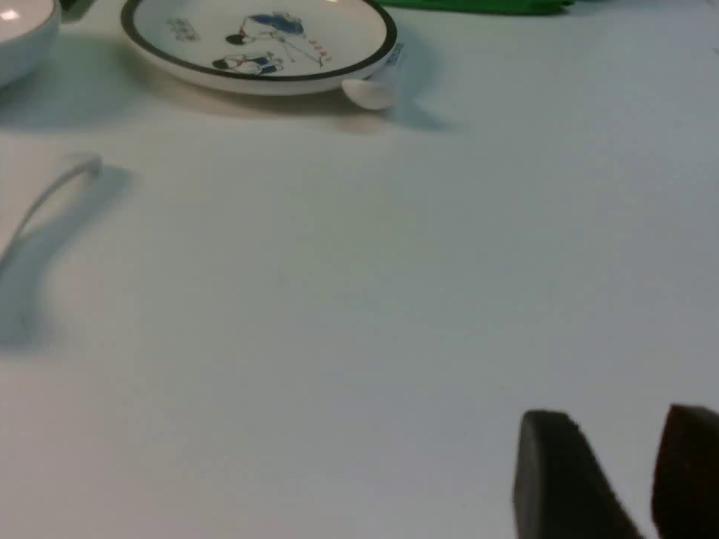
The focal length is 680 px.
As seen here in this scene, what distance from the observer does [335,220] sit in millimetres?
360

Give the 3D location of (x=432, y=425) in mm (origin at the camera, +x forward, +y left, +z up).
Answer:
(267, -29, -62)

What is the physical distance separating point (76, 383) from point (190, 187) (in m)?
0.137

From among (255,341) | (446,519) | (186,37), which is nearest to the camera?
(446,519)

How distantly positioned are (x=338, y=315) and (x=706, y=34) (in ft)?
1.647

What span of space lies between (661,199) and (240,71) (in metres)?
0.281

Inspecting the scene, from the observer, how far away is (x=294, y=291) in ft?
1.039

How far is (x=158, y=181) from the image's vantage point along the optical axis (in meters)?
0.370

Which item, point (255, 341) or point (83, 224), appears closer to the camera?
point (255, 341)

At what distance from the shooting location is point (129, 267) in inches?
12.53

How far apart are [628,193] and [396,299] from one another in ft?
0.589

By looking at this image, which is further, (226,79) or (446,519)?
(226,79)

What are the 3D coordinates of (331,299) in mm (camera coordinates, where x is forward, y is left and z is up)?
(315, 13, -14)

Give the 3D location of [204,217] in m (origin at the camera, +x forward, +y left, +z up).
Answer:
(0.351, 0.079, 0.027)

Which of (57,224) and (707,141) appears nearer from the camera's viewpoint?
(57,224)

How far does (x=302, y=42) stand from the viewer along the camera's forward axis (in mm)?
504

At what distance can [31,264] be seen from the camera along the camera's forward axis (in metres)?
0.313

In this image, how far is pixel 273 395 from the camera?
0.889ft

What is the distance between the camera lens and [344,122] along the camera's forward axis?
43.7 centimetres

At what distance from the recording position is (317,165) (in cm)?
39.7

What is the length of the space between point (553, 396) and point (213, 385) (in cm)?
14.0

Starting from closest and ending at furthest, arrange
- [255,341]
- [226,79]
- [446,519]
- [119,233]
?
[446,519] → [255,341] → [119,233] → [226,79]
